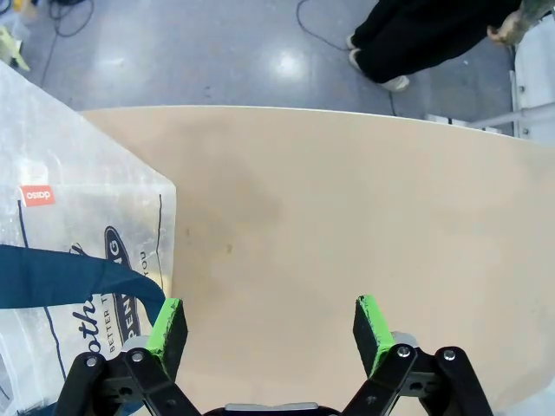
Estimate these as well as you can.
1. Quick one: depth of pixel x=81, y=46 (cm)? Roughly is fine.
120cm.
2. At what distance from the camera does pixel x=460, y=388 appear (cm)? Roughly is fine.
8cm.
3. For this image, is pixel x=290, y=46 less than 70cm away from the camera? True or false?
False.
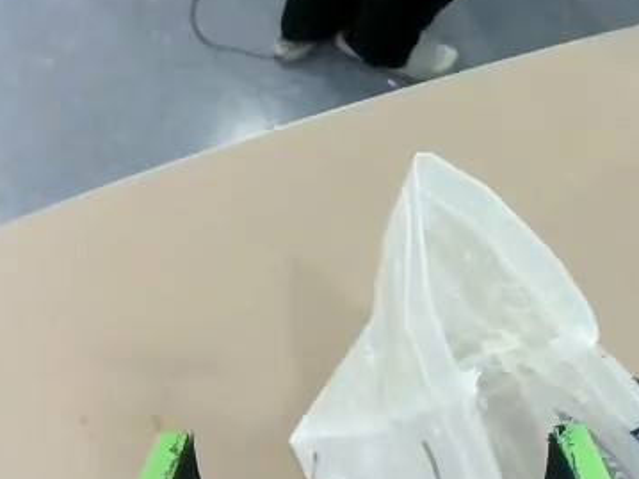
4. Quick one: depth of pixel x=486, y=91 (cm)? Roughly is fine.
53cm.
5. At what distance from the camera does pixel x=369, y=285 appear (cm)? Roughly is fine.
49cm.
6. For this image, is pixel x=162, y=102 less than 400cm away from the camera? True or false?
True.
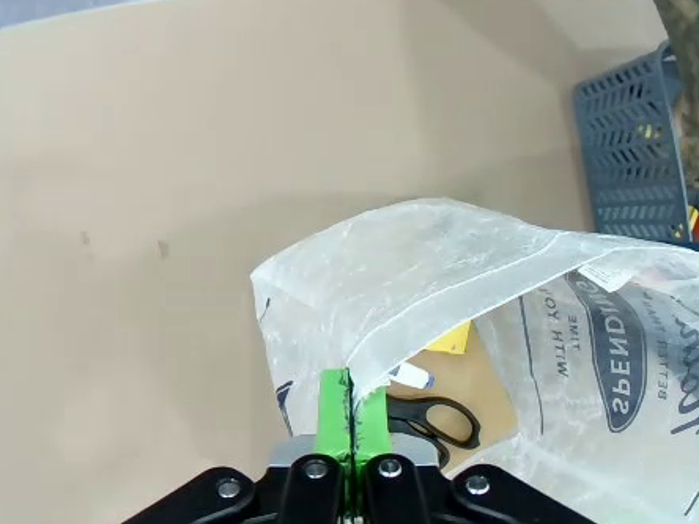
7. Quick one: depth of pixel x=13, y=493 (cm)? Roughly is fine.
36cm.
8. At what distance from the camera does pixel x=457, y=40 appear (cm)? Roughly is fine.
48cm.
9. For this image, is pixel x=194, y=359 less than 70cm away from the camera? True or false?
True.
